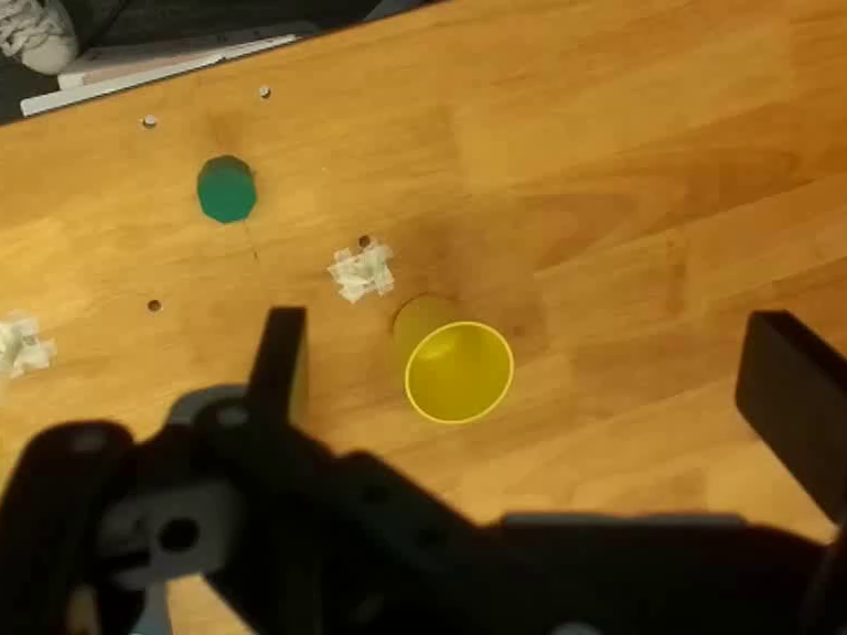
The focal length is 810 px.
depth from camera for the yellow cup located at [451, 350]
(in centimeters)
About 64 cm
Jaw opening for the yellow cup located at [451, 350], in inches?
About 4 in
